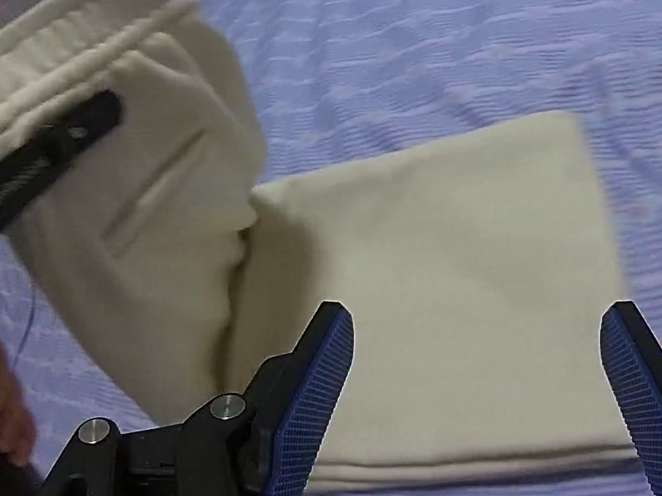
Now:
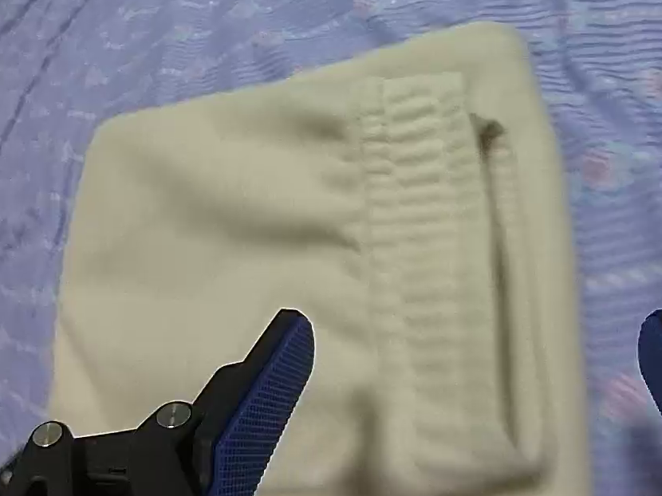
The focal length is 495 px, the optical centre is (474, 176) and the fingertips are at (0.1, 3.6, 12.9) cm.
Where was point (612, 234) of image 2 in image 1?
[648, 250]
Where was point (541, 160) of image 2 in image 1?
[603, 207]
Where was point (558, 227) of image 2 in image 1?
[609, 250]
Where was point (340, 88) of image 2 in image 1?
[444, 159]
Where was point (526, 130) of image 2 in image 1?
[585, 188]
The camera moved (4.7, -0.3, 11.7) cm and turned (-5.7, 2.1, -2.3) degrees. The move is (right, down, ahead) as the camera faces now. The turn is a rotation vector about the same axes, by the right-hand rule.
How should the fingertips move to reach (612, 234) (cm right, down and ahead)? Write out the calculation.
Match in image 1: (648, 250)
Lens distortion: too large to triangulate
Estimated depth ≈ 19.9 cm
Right of the camera ≈ 5.7 cm
Down from the camera ≈ 2.4 cm
From the fingertips = (right, down, depth) − fingertips = (5.7, 2.4, 19.9) − (0.1, 3.6, 12.9) = (5.6, -1.2, 7.0) cm
Between the fingers? no
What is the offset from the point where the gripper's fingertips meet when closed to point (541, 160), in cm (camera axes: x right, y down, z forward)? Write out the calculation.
Match in image 1: (603, 207)
Lens distortion: too large to triangulate
Estimated depth ≈ 20.3 cm
Right of the camera = (x − centre x) × depth ÷ focal length = (541 − 474) × 20.3 ÷ 495 = 2.7 cm
Down from the camera = (y − centre y) × depth ÷ focal length = (160 − 176) × 20.3 ÷ 495 = -0.7 cm
From the fingertips = (right, down, depth) − fingertips = (2.7, -0.7, 20.3) − (0.1, 3.6, 12.9) = (2.6, -4.3, 7.4) cm
Between the fingers? no
